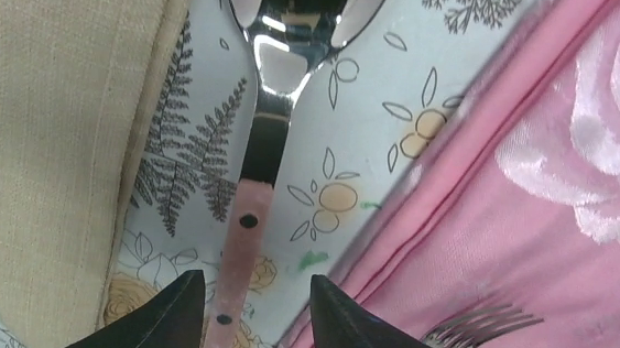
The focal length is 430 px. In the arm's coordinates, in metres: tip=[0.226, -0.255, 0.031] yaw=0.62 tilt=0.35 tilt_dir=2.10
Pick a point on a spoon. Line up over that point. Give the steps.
Spoon: pixel (297, 12)
Spot straight below the gripper: (254, 274)
Offset right in the picture ~ 0.011 m
Offset up in the picture ~ 0.083 m
Picture right, in the arm's axes = (cos(yaw), sin(yaw)) = (cos(0.62), sin(0.62)) = (0.814, 0.581)
Picture up, in the arm's axes = (-sin(yaw), cos(yaw)) = (-0.581, 0.814)
Move = offset right * picture right + offset up * picture up = 0.011 * (0.814, 0.581) + 0.083 * (-0.581, 0.814) = (-0.039, 0.074) m
Target = tip + move = (0.226, -0.255) + (-0.039, 0.074) = (0.187, -0.181) m
Distance to move = sqrt((-0.039)**2 + 0.074**2) = 0.084 m
Already lined up (within 0.02 m)? 0.084 >= 0.02, so no
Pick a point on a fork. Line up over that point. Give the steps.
Fork: pixel (459, 335)
Spot straight below the gripper: (254, 274)
Offset right in the picture ~ 0.081 m
Offset up in the picture ~ -0.032 m
Picture right, in the arm's axes = (cos(yaw), sin(yaw)) = (cos(0.62), sin(0.62)) = (0.814, 0.581)
Picture up, in the arm's axes = (-sin(yaw), cos(yaw)) = (-0.581, 0.814)
Move = offset right * picture right + offset up * picture up = 0.081 * (0.814, 0.581) + (-0.032) * (-0.581, 0.814) = (0.085, 0.021) m
Target = tip + move = (0.226, -0.255) + (0.085, 0.021) = (0.311, -0.234) m
Distance to move = sqrt(0.085**2 + 0.021**2) = 0.088 m
Already lined up (within 0.02 m)? 0.088 >= 0.02, so no
